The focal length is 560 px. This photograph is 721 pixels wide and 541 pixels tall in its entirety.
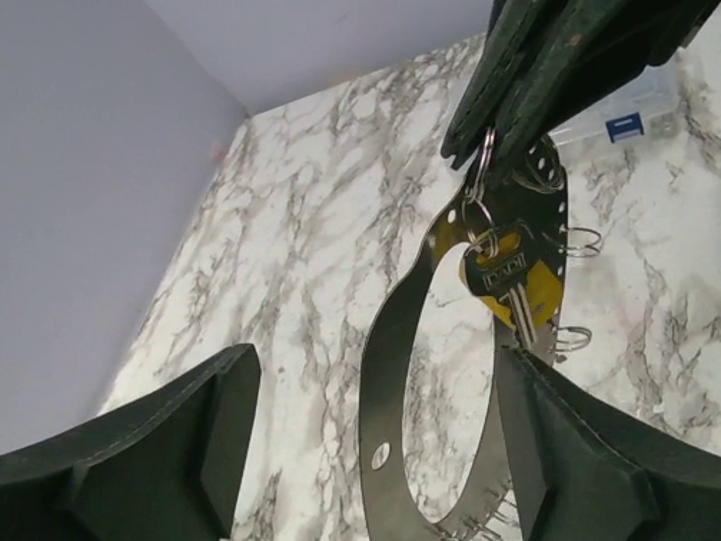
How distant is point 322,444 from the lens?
474 millimetres

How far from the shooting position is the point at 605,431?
0.085 metres

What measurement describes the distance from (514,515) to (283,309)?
0.334 m

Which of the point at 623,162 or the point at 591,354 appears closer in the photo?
the point at 591,354

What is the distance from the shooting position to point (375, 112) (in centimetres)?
73.3

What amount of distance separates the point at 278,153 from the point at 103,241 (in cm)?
25.9

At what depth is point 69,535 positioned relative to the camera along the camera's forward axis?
2.72 inches

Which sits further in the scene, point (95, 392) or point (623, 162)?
point (95, 392)

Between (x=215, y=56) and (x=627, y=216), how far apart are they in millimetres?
696

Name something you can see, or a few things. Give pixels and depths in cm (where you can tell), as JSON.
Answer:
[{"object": "key", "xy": [512, 276], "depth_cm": 16.7}, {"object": "keyring", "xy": [381, 400]}]

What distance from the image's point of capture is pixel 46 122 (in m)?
0.708

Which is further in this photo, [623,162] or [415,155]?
[415,155]

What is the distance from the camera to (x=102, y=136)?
0.764 m

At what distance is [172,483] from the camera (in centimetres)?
9.8

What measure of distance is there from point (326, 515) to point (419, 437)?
0.096 metres

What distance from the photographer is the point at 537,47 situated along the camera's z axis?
0.464ft

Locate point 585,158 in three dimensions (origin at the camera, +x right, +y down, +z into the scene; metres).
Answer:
(0.199, -0.099, 0.483)

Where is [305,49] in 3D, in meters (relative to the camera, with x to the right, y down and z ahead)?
(-0.079, -0.322, 0.836)
